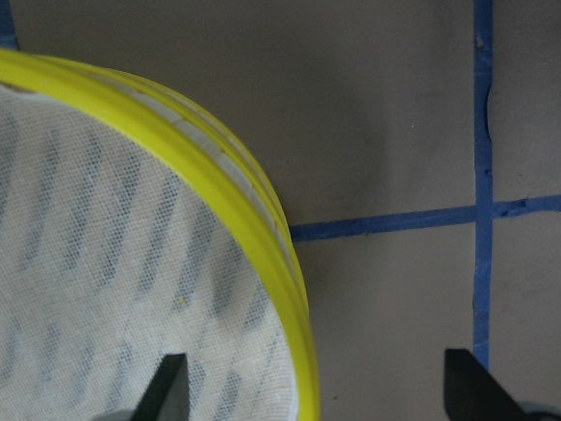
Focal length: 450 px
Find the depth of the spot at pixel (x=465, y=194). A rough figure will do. It's roughly 25 centimetres from the lens.
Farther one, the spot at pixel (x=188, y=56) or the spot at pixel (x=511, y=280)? The spot at pixel (x=511, y=280) is further.
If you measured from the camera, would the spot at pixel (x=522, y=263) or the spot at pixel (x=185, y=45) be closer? That's the spot at pixel (x=185, y=45).
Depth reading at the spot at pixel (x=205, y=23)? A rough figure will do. I'd estimate 22 centimetres.
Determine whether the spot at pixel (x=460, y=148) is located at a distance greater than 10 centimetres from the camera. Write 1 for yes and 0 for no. 1
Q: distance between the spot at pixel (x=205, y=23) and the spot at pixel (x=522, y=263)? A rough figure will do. Roughly 22 centimetres.
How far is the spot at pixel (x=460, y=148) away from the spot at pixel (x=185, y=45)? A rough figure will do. About 15 centimetres apart.
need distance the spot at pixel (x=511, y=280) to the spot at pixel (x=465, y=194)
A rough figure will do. About 6 centimetres, straight-line.
